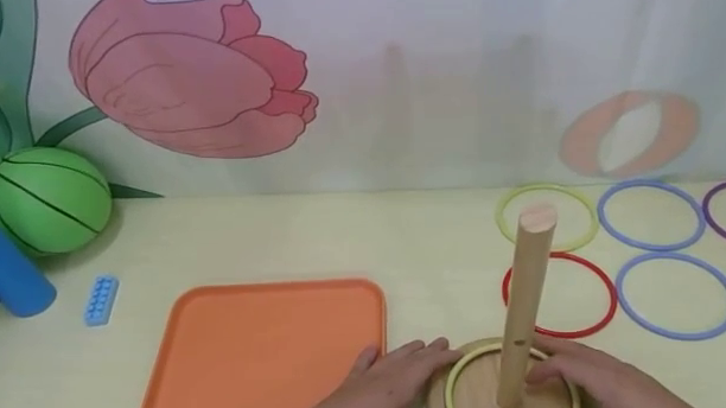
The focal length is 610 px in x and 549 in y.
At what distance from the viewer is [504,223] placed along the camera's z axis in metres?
0.687

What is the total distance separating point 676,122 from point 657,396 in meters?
0.327

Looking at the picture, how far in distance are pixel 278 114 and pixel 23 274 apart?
1.049ft

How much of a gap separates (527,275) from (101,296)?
1.580 feet

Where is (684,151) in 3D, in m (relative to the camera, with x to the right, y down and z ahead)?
(0.352, -0.063, 0.657)

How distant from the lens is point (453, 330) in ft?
1.959

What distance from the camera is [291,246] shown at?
0.690 metres

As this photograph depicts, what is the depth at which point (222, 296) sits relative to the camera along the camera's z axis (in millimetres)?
651

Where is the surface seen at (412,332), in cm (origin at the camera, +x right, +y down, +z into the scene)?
(4.9, 13.9, 59.7)

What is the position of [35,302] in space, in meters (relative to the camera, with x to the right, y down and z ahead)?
(-0.347, 0.115, 0.666)

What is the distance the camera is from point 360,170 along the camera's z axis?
27.88 inches

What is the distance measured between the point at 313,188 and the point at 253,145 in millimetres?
99

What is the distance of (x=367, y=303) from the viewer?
0.618 metres

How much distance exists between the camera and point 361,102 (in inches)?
24.13

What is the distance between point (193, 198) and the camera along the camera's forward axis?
77.0cm

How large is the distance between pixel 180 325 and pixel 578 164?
1.527 feet

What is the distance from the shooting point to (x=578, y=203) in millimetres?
682
